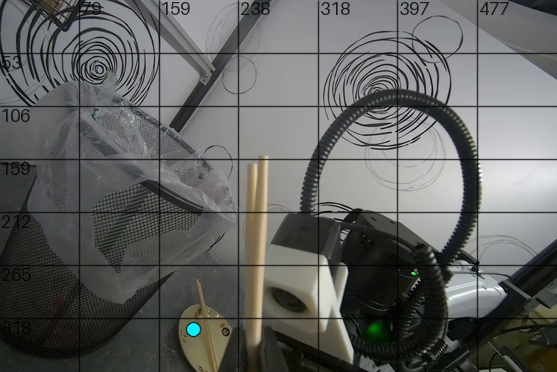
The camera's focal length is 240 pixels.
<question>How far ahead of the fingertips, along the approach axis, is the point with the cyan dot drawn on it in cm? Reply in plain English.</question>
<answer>Roughly 25.3 cm ahead of the tips.</answer>
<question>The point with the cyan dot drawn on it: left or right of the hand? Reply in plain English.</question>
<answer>Left, no doubt.</answer>
